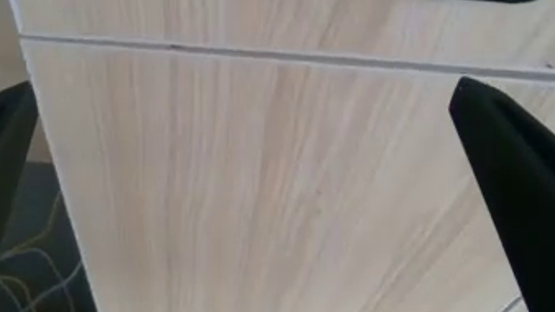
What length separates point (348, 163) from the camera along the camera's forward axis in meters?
0.465

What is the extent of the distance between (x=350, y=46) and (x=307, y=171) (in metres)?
0.145

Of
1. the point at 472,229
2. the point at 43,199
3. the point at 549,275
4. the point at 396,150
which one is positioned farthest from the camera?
the point at 43,199

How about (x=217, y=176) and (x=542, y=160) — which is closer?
(x=542, y=160)

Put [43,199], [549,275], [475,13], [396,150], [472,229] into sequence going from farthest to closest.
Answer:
[43,199] → [472,229] → [396,150] → [475,13] → [549,275]

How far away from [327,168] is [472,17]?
17.7cm

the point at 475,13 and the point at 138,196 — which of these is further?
the point at 138,196

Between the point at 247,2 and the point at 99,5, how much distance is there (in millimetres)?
90

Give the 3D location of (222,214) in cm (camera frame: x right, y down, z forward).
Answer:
(-5.4, 5.6, 52.6)

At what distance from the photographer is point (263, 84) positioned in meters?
0.380

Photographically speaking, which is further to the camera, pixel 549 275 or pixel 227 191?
pixel 227 191

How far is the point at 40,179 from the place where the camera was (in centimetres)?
114.5

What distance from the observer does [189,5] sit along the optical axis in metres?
0.318

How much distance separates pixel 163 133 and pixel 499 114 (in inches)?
13.15

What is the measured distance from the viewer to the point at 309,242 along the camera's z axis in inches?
22.73

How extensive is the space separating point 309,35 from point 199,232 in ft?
0.904

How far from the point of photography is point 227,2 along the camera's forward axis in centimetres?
31.8

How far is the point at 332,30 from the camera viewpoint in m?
0.342

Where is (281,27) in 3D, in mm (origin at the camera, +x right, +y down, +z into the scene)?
(2, -81, 337)

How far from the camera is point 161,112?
400mm

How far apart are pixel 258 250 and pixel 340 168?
16.1 cm

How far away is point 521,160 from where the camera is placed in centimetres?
10.3

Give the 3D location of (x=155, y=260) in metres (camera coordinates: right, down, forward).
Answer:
(-0.133, 0.113, 0.583)
